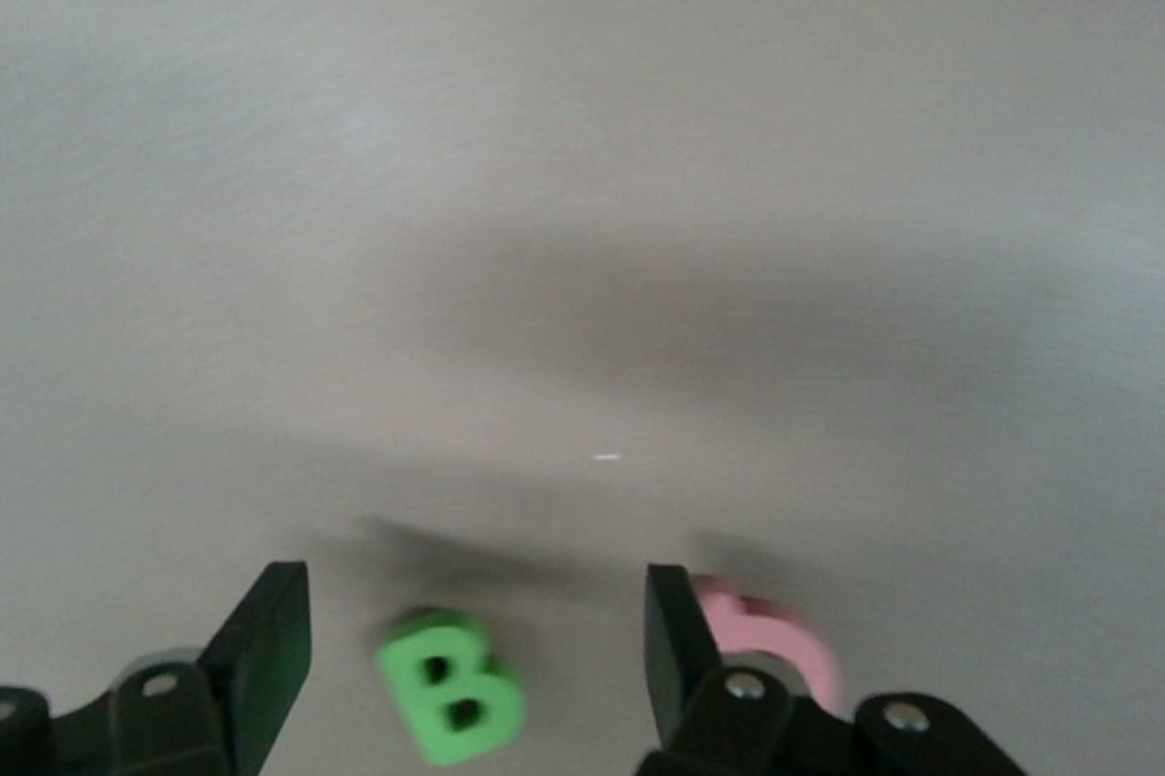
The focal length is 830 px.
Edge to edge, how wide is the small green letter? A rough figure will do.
25 mm
